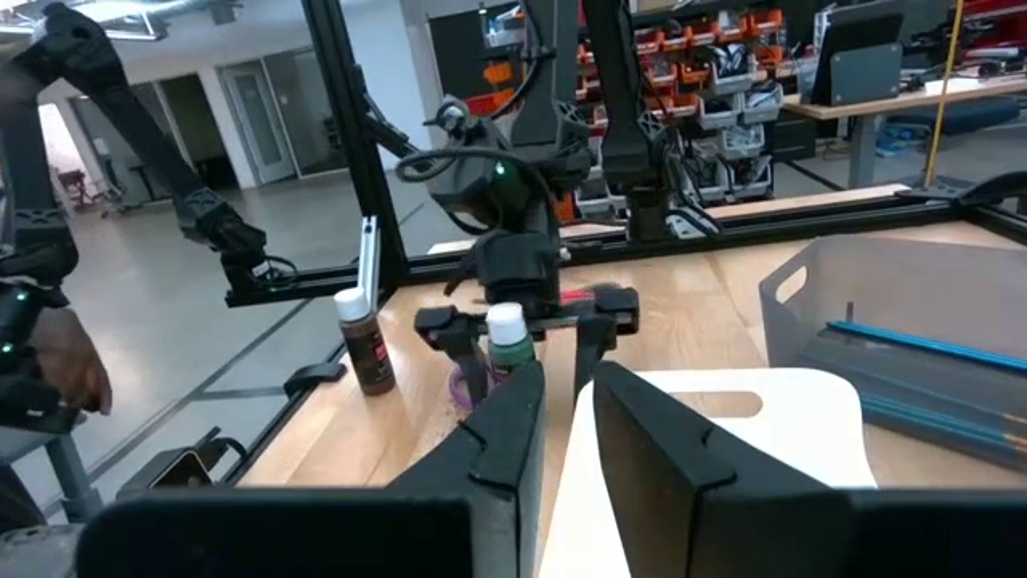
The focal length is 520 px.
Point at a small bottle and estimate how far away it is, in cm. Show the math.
Pixel: (358, 321)
Edges: (349, 290), (381, 394)
Size in pixels = √((381 − 349)² + (394 − 290)²) = 109 px
Actual size ≈ 10.4 cm
Distance = focal length × actual size ÷ size in pixels = 520 × 10.4 ÷ 109 = 49.6 cm
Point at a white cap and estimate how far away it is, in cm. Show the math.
Pixel: (504, 320)
Edges: (503, 305), (510, 344)
Size in pixels = √((510 − 503)² + (344 − 305)²) = 40 px
Actual size ≈ 2.8 cm
Distance = focal length × actual size ÷ size in pixels = 520 × 2.8 ÷ 40 = 36.4 cm
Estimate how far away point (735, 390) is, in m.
0.281
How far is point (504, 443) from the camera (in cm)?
6.8
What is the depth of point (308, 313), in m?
3.071
